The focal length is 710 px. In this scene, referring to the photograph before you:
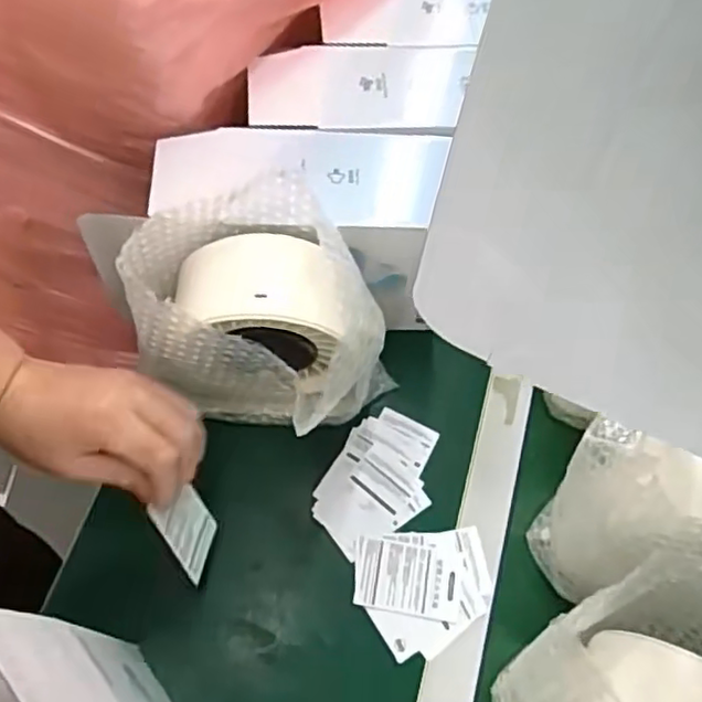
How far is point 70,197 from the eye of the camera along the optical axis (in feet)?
2.333

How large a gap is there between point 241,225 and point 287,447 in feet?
0.663

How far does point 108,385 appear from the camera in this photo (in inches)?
17.87

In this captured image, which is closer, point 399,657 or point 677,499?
point 677,499

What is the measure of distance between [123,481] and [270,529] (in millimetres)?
158

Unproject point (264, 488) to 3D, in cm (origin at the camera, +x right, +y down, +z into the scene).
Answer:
(-7.3, 11.7, 59.8)

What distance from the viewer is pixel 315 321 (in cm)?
47.2

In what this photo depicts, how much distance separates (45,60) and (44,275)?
1.395ft

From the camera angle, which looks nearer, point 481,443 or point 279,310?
point 279,310

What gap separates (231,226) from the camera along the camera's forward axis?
20.35 inches

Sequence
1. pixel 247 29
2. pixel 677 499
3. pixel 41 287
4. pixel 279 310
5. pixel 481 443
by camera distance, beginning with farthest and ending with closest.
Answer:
pixel 41 287
pixel 481 443
pixel 247 29
pixel 279 310
pixel 677 499

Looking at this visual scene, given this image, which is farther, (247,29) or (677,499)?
(247,29)

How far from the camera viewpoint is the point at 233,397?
58.3 cm

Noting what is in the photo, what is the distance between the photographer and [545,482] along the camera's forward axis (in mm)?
667

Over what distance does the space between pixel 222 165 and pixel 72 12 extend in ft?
0.479

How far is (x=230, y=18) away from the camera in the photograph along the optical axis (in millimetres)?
517

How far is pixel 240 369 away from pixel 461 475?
231mm

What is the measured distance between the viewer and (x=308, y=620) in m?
0.557

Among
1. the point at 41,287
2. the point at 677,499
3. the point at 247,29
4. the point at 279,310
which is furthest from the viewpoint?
the point at 41,287

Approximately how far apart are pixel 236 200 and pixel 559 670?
1.186 feet

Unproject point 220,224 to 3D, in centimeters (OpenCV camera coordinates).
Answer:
(-9.5, -9.2, 51.4)

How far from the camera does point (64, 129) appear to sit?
1.967 feet

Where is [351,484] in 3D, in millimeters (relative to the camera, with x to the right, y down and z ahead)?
(0, 114, 603)
